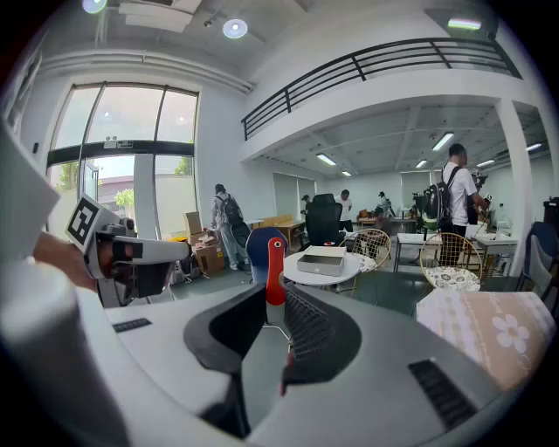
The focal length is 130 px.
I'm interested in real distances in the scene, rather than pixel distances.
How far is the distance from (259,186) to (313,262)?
3.333 m

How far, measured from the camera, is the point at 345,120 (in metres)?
1.990

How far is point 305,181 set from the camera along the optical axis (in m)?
5.340

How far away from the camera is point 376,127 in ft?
6.607

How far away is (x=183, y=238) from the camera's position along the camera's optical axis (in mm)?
2352

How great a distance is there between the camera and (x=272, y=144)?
2.462 meters

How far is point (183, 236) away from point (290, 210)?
3.420 m

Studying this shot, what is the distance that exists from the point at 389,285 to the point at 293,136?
2.841 m

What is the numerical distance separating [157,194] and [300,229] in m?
3.865

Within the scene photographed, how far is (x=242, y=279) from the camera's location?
1883 mm

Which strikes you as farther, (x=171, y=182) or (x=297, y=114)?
(x=171, y=182)

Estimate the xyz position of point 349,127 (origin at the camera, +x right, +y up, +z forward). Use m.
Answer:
(1.484, 1.969, 2.215)

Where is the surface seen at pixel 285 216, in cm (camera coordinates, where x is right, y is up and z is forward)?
(20.8, 16.2, 431.0)

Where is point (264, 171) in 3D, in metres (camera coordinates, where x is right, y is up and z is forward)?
(-0.443, 1.528, 3.833)

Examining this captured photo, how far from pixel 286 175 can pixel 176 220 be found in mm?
3673

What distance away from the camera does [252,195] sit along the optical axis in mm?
3590

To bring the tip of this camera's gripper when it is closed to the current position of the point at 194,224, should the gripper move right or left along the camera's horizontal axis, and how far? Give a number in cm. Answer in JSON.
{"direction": "left", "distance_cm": 160.0}

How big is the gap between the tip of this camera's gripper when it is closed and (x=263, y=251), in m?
1.282

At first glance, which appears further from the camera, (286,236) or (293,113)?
(286,236)

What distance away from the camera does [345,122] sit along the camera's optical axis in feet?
6.698

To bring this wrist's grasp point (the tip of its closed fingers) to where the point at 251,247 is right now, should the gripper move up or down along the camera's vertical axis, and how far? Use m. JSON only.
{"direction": "down", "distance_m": 0.209}

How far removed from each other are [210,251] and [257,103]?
12.408 ft

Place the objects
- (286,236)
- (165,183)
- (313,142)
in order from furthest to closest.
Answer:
(286,236) → (313,142) → (165,183)

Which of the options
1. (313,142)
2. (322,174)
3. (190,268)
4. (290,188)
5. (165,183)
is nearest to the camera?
(190,268)

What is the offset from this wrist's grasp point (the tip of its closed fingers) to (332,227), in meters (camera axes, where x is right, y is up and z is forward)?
(0.748, -0.024, 1.641)

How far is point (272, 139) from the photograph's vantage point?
240.4cm
